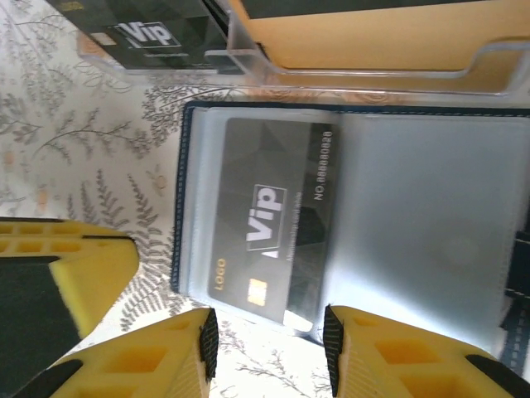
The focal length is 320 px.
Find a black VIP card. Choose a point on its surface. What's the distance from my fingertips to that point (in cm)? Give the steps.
Where the fingertips would meet: at (271, 322), depth ≈ 9.3 cm
Black VIP card: at (277, 186), depth ≈ 14.0 cm
Ahead = object depth − fingertip depth = 14.0 − 9.3 = 4.7 cm
Right of the fingertips ≈ 0.3 cm
Down from the fingertips ≈ -4.1 cm
Distance = √(ahead² + right² + down²) = √(4.7² + 0.3² + (-4.1)²) = 6.2 cm
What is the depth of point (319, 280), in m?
0.13
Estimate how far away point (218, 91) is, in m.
0.17
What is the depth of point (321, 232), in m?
0.13
